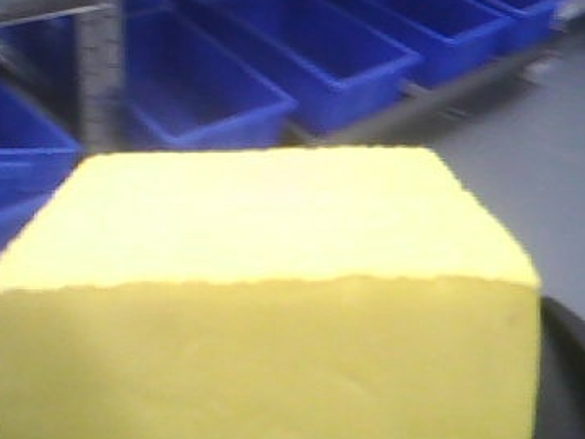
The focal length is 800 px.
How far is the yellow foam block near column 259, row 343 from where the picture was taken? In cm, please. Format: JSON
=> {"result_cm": 8.4}
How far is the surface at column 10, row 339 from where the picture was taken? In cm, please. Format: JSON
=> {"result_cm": 8.2}
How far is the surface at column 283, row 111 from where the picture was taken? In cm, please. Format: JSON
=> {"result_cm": 182.1}
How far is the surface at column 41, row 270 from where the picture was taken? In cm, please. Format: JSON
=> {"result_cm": 8.3}
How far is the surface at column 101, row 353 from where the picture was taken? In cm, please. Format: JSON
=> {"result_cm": 8.2}
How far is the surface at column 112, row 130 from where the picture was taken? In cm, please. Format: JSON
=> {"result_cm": 165.0}
